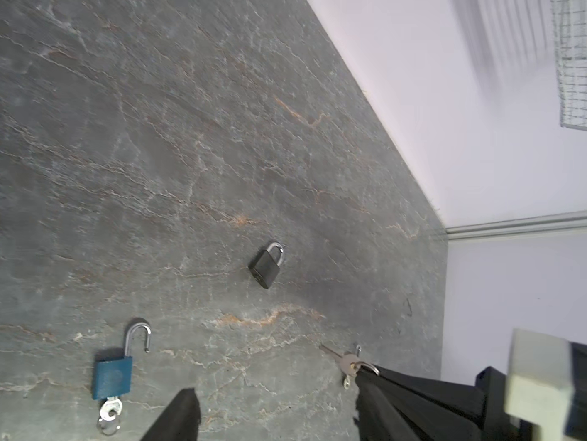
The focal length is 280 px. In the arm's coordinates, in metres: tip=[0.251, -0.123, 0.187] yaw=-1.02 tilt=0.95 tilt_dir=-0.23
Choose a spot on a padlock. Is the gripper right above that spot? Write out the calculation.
Padlock: at (263, 269)
Going straight down, the gripper lands at: (111, 341)
Error right in the picture ≈ 0.146 m
Error up in the picture ≈ 0.058 m
Picture right, in the arm's axes = (cos(yaw), sin(yaw)) = (cos(-1.02), sin(-1.02)) = (0.523, -0.852)
Picture up, in the arm's axes = (-sin(yaw), cos(yaw)) = (0.852, 0.523)
Move = error right * picture right + error up * picture up = 0.146 * (0.523, -0.852) + 0.058 * (0.852, 0.523) = (0.126, -0.094) m
Goal = tip + move = (0.251, -0.123) + (0.126, -0.094) = (0.377, -0.217) m
Distance to move = sqrt(0.126^2 + (-0.094)^2) = 0.157 m
Lined up (within 0.02 m)? 0.157 >= 0.02, so no
